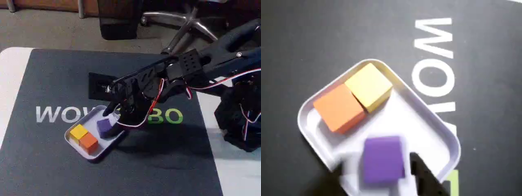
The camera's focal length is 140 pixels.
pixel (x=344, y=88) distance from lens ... 94 millimetres
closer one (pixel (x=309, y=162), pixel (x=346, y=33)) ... Pixel (x=309, y=162)
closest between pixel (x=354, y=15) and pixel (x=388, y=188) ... Pixel (x=388, y=188)
